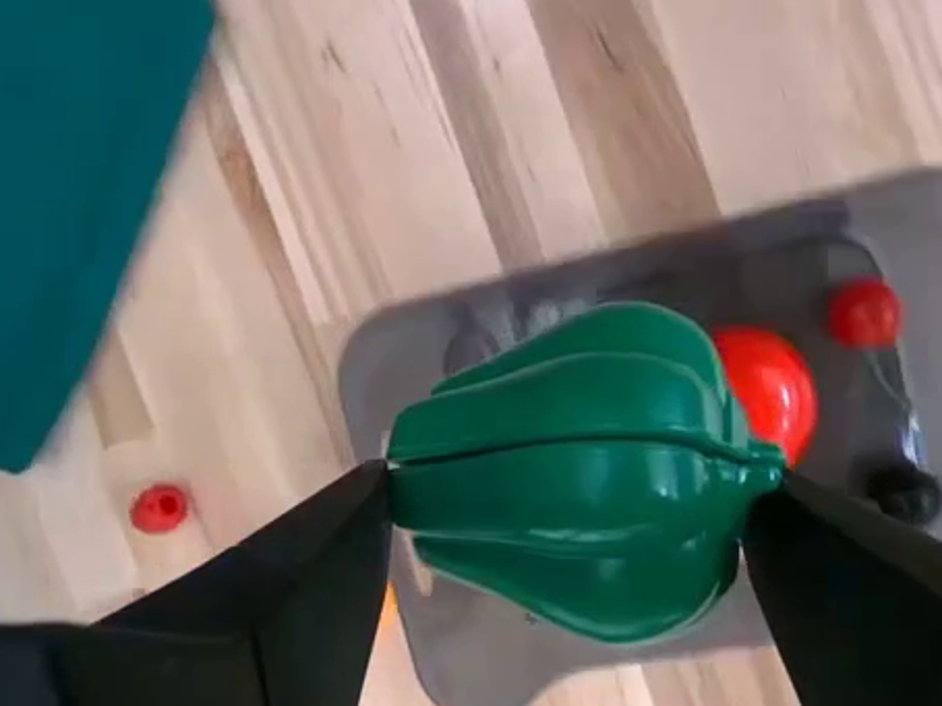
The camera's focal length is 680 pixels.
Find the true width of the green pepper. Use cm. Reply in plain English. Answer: Approximately 4.9 cm.
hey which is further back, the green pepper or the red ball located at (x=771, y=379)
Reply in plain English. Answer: The red ball, it's more distant.
